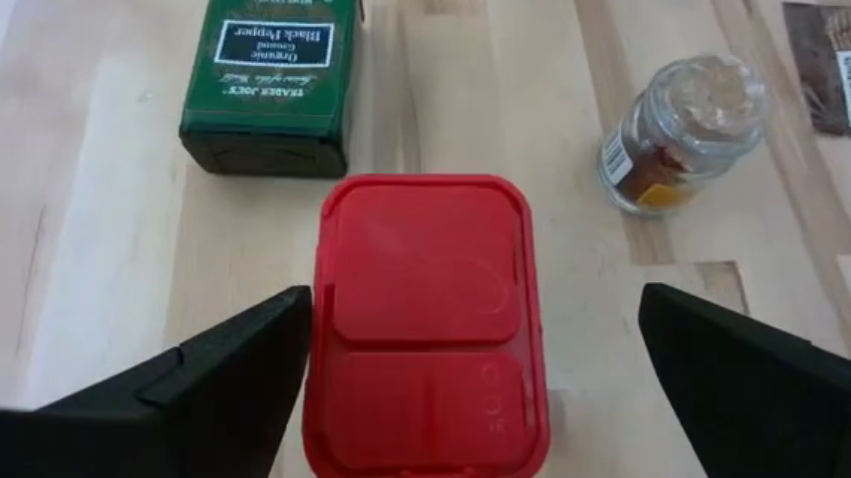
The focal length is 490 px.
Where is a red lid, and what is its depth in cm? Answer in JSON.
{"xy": [424, 396], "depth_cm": 9.5}
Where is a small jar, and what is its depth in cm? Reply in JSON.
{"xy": [693, 123], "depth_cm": 15.0}
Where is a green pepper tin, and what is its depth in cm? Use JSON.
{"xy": [269, 102], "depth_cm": 17.2}
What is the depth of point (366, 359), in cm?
9.7
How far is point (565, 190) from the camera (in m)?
0.200
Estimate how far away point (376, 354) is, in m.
0.097
